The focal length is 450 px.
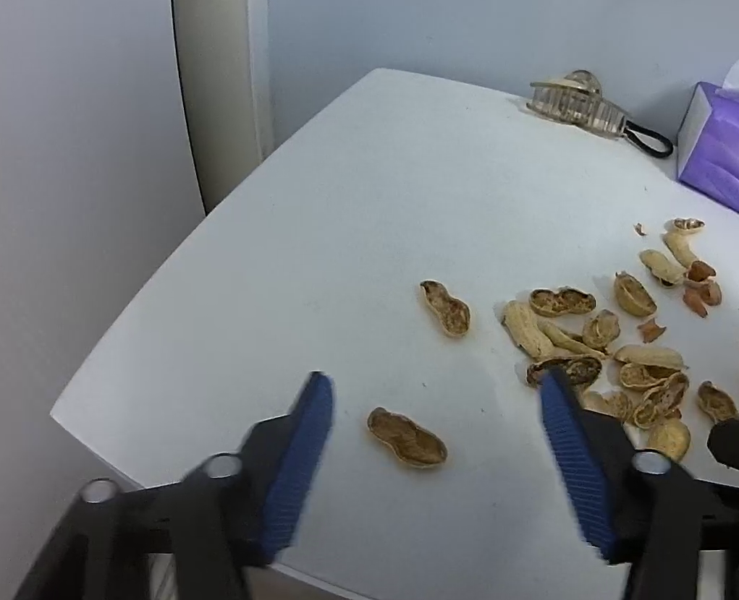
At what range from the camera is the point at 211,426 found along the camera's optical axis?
136 mm

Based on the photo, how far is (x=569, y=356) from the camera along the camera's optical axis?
0.147 meters

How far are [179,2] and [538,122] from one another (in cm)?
33.2

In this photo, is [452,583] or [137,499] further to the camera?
[452,583]

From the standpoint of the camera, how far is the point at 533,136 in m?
0.268

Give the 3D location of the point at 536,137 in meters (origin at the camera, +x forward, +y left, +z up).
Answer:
(0.266, -0.109, 0.108)

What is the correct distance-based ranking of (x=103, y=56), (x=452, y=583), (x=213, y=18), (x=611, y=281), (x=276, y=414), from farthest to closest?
(x=213, y=18) > (x=103, y=56) > (x=611, y=281) > (x=276, y=414) > (x=452, y=583)

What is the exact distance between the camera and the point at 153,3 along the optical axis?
25.7 centimetres

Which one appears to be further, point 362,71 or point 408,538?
point 362,71

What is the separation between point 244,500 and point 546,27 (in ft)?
1.162

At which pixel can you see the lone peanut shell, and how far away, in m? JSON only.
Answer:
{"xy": [407, 438], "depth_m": 0.133}

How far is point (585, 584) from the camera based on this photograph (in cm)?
10.0

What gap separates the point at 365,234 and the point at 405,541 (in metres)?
0.129

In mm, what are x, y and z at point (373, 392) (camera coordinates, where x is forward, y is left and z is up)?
(146, -1, -31)

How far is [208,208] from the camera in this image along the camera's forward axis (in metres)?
0.480

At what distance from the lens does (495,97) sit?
1.014 ft

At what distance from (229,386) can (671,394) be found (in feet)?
0.524

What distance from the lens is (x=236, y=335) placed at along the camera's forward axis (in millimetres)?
161
